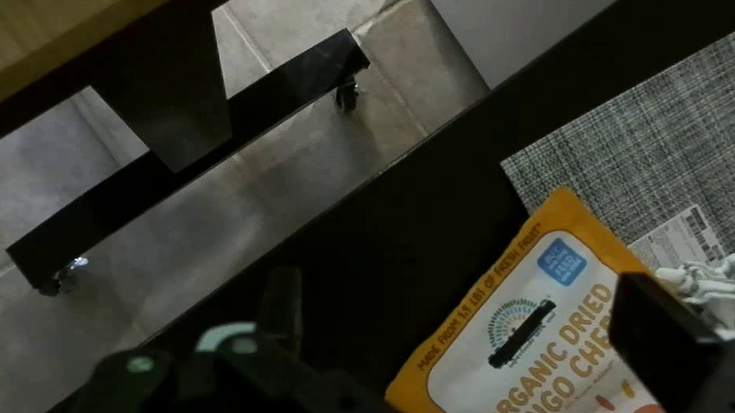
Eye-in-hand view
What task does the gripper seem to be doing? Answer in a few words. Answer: Possibly reaching for a snack bag
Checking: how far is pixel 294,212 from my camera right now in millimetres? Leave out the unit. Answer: 1040
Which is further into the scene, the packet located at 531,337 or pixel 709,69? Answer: pixel 709,69
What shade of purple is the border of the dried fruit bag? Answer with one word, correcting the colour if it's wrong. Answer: Orange
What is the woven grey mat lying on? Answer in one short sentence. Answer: The woven grey mat is lying on a black surface.
